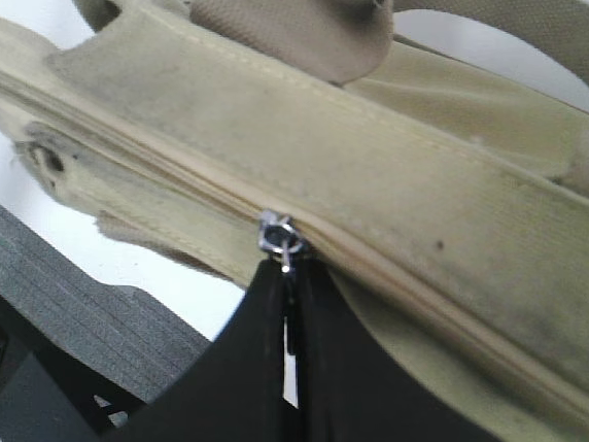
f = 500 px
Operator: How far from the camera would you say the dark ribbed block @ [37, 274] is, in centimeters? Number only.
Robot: 167.5
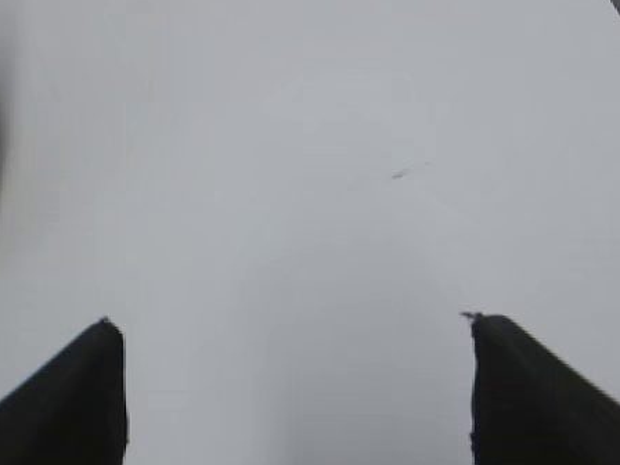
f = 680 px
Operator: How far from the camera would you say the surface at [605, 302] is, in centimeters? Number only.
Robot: 35.5
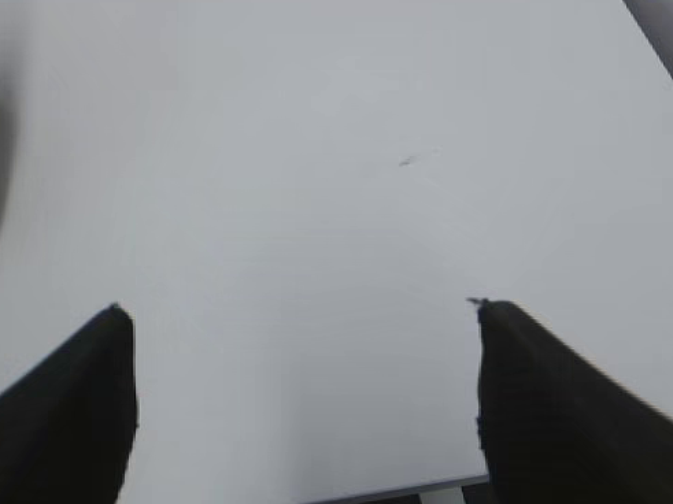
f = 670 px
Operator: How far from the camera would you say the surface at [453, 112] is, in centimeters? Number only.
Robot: 42.3
